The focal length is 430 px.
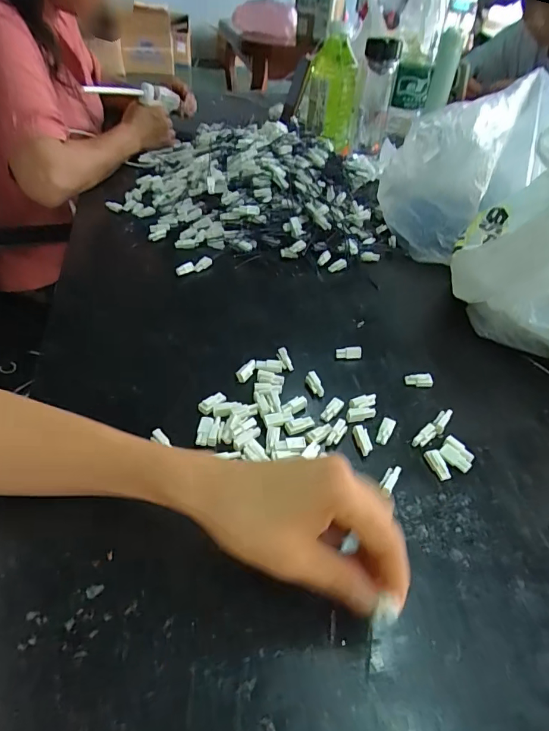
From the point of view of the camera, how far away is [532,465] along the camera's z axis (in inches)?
14.57

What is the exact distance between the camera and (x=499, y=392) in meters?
0.44

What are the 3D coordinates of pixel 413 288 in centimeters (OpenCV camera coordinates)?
(18.2, -10.1, 57.0)

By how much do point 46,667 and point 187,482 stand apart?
12.7 cm

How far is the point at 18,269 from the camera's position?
37.94 inches

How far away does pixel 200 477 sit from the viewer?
0.24 m

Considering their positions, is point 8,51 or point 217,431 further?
point 8,51

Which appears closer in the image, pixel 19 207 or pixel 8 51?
pixel 8 51

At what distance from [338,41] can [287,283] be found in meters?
0.60

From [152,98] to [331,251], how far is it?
0.61 meters

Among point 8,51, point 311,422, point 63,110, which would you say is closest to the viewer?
point 311,422

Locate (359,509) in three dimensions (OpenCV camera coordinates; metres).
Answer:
(0.044, 0.074, 0.223)

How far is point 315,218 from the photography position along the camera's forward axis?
1.942 ft

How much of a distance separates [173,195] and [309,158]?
0.22 m

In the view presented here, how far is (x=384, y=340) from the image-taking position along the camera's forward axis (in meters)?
0.47

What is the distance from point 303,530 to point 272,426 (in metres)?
0.15

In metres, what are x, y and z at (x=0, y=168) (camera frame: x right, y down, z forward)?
(-0.478, -0.344, 0.759)

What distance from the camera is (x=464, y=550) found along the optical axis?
30.4 centimetres

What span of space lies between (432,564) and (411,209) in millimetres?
448

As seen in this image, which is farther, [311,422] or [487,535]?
[311,422]

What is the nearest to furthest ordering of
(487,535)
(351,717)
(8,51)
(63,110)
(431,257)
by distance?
(351,717) < (487,535) < (431,257) < (8,51) < (63,110)

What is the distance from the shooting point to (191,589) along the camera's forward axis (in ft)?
0.89

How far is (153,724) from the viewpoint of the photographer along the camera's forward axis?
0.22m
